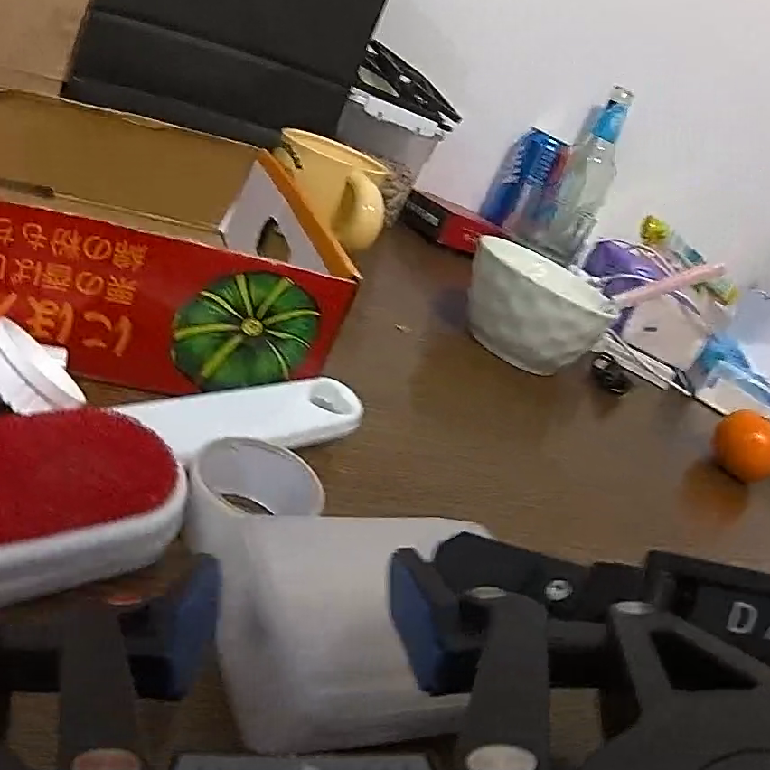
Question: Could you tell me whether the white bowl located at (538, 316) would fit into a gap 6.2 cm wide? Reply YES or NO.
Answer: NO

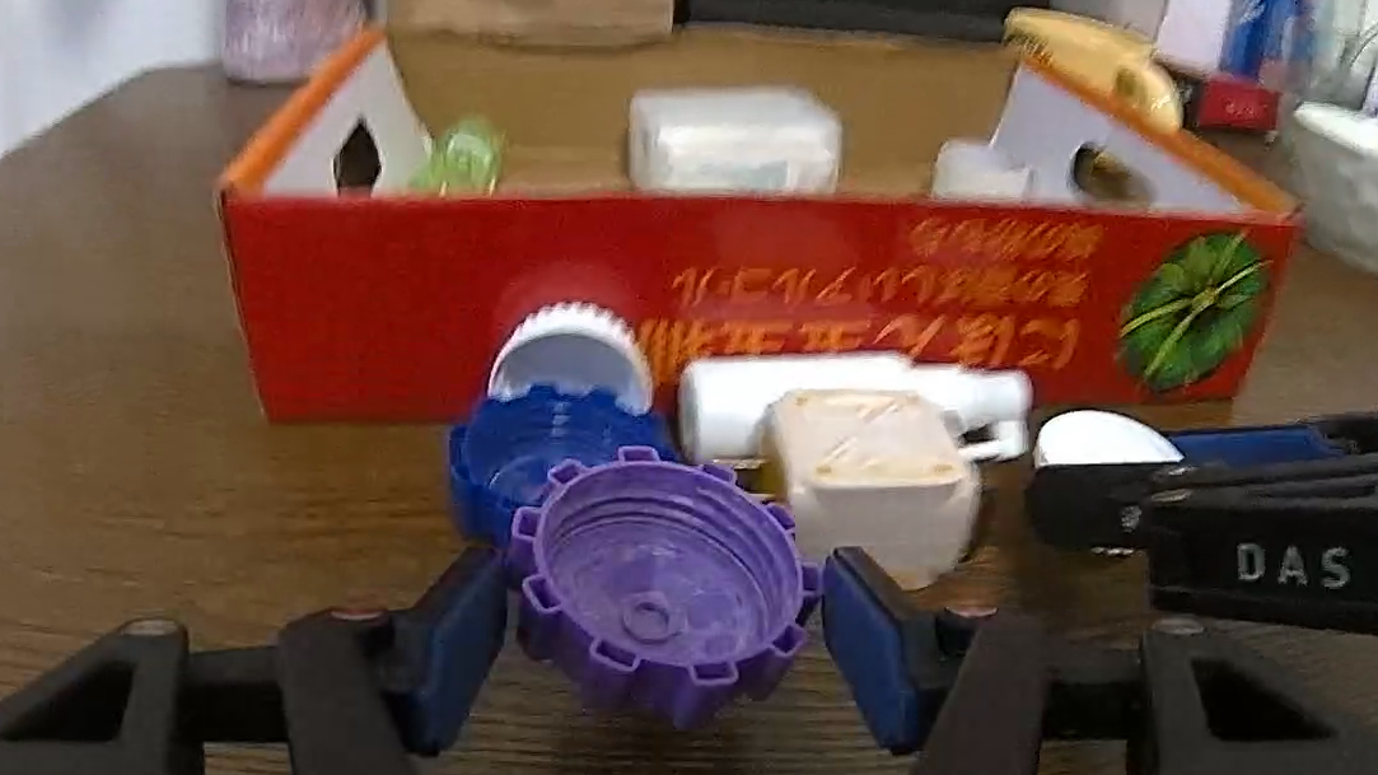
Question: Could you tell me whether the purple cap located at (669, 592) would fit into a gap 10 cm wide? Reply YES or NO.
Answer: YES

